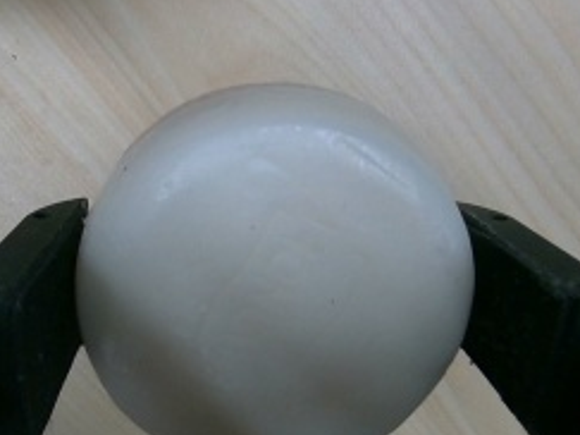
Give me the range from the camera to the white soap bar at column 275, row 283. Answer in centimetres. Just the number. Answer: 7.8
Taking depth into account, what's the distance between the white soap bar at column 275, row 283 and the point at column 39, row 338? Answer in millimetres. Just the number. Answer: 35
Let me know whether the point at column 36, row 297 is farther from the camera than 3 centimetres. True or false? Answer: True
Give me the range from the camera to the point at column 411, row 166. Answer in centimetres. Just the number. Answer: 7.9
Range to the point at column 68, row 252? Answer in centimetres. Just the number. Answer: 8.1
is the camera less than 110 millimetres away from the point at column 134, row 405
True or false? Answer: True
